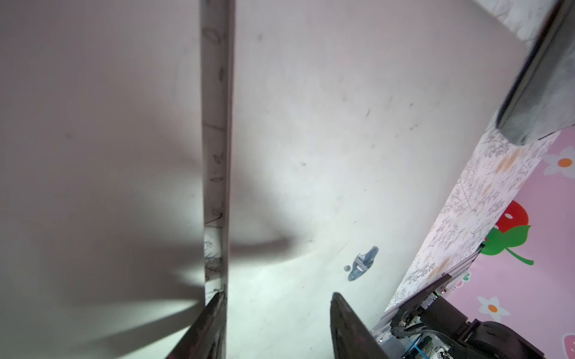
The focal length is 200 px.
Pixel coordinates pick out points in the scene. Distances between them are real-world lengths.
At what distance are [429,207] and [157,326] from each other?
8.55 inches

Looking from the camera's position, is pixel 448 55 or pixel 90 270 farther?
pixel 448 55

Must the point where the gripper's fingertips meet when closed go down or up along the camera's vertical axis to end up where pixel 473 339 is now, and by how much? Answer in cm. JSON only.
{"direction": "down", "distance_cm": 18.5}

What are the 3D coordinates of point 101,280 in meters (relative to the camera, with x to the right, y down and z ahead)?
(-0.057, 0.028, 0.064)

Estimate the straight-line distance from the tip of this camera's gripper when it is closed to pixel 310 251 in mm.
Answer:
27

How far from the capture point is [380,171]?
0.357 ft

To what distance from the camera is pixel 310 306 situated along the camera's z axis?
138mm

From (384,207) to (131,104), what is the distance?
5.37 inches

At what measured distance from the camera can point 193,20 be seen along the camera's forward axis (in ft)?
0.163

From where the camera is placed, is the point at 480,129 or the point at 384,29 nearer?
the point at 384,29

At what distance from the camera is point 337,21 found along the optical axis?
62mm

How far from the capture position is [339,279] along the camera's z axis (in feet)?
0.467

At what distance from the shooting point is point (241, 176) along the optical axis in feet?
0.237

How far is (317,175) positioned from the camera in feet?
0.285

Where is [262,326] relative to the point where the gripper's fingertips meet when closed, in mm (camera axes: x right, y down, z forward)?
(-11, 28, 26)

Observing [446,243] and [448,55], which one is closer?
[448,55]

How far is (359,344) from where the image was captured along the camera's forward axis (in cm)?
6.2

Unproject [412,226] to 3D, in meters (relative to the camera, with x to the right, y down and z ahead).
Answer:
(0.117, 0.033, 0.178)

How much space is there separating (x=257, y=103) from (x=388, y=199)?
107 millimetres

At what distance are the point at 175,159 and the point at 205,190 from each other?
0.047 feet

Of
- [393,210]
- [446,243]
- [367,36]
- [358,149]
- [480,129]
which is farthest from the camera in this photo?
[446,243]

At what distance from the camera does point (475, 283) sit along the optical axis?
568mm

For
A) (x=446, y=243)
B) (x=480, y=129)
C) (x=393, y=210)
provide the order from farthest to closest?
(x=446, y=243), (x=480, y=129), (x=393, y=210)

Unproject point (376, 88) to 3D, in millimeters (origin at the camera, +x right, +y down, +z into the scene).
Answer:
(39, -37, 81)

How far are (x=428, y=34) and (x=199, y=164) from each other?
103 millimetres

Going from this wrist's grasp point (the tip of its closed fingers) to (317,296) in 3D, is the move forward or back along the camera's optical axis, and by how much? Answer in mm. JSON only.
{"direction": "forward", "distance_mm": 41}

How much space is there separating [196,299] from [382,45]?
120mm
